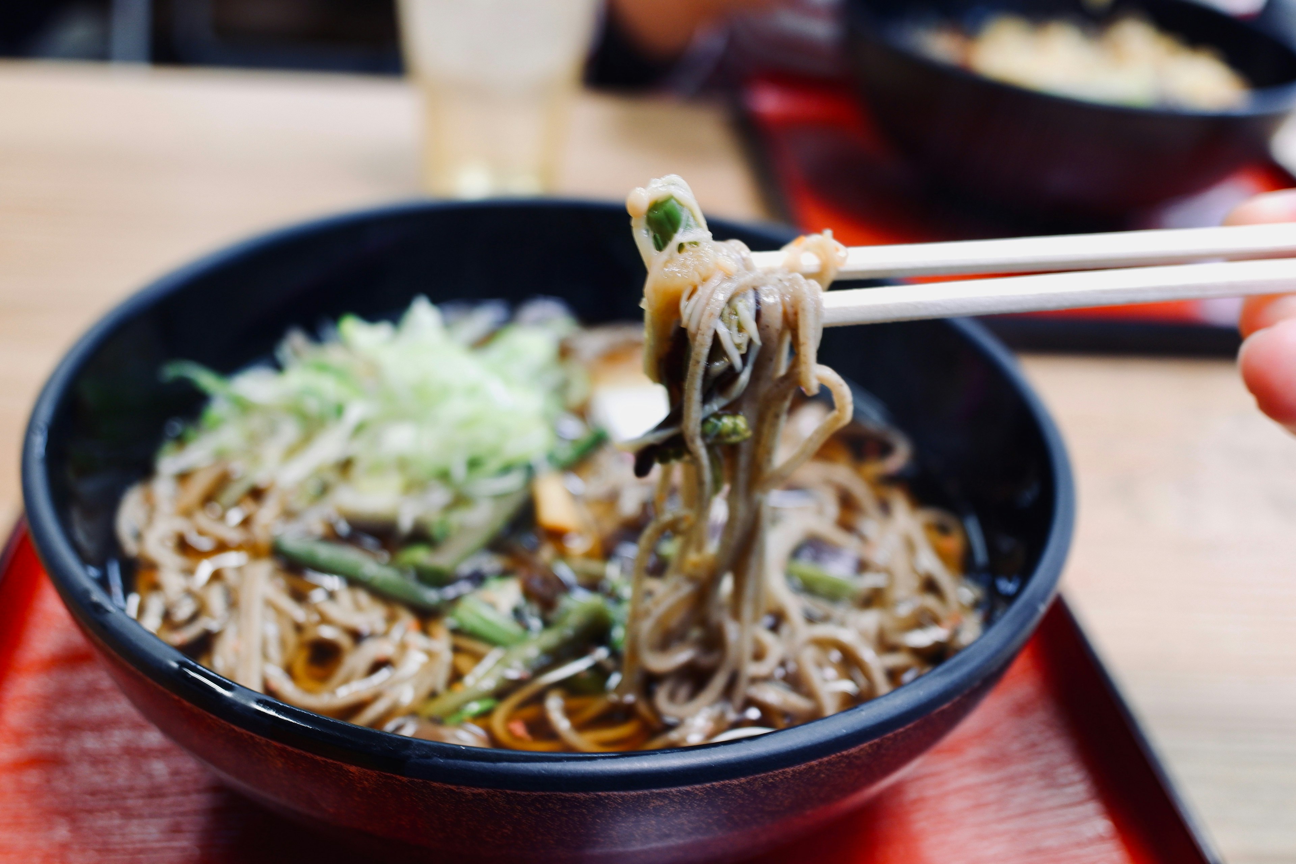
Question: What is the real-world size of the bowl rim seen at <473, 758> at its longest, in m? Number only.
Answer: 0.175

